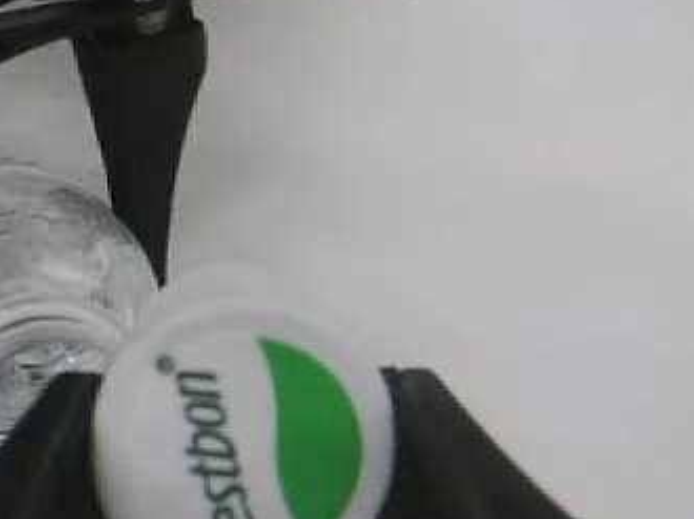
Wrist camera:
Q: Distance from the white cap at [242, 461] to pixel [253, 146]? Report lengths in cm.
A: 23.2 cm.
Q: For the white cap at [242, 461] and pixel [444, 104], which is farther from the camera?
A: Pixel [444, 104].
Q: i need the depth for pixel [610, 276]
Report lengths in cm.
A: 38.5 cm.
Q: Identify the one closer to the camera: pixel [671, 265] or pixel [253, 146].
A: Pixel [253, 146].
Q: From the camera's point of view, is pixel [577, 173] more than 70 cm away?
A: Nope.
Q: Roughly how far is pixel [577, 173] from pixel [120, 43] in the actual scene? Report lengths in cm.
A: 21.0 cm.
